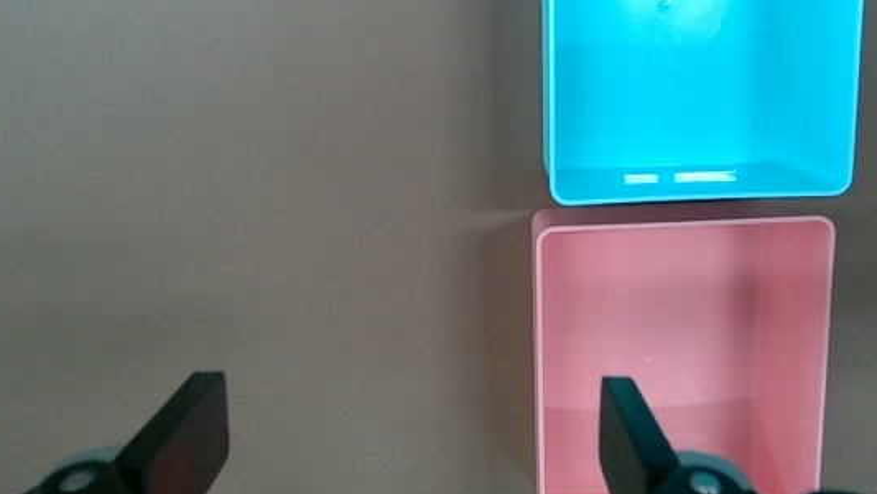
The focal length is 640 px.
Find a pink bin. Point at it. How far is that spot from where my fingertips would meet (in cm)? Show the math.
Where the fingertips would meet: pixel (419, 391), depth ≈ 16.4 cm
Pink bin: pixel (708, 308), depth ≈ 61.4 cm
Ahead = object depth − fingertip depth = 61.4 − 16.4 = 45.0 cm
Right of the fingertips ≈ 25.0 cm
Down from the fingertips ≈ 8.5 cm
Straight-line distance = √(ahead² + right² + down²) = √(45.0² + 25.0² + 8.5²) = 52.2 cm
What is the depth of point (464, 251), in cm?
60.3
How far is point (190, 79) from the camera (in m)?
0.576
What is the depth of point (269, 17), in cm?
56.9
